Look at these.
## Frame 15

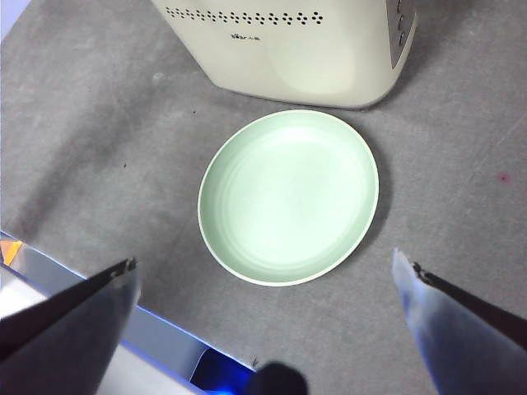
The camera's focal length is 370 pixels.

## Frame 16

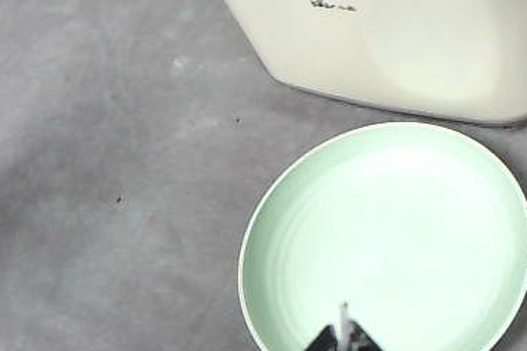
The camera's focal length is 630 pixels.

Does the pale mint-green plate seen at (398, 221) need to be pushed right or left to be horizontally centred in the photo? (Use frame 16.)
left
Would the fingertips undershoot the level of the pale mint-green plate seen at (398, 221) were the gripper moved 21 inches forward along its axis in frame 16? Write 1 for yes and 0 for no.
0
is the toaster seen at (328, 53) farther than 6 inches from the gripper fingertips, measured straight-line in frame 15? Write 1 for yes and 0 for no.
1
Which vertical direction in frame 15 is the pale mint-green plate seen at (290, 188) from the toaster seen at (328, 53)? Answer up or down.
down
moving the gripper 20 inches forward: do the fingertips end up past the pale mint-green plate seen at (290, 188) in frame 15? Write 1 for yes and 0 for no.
1
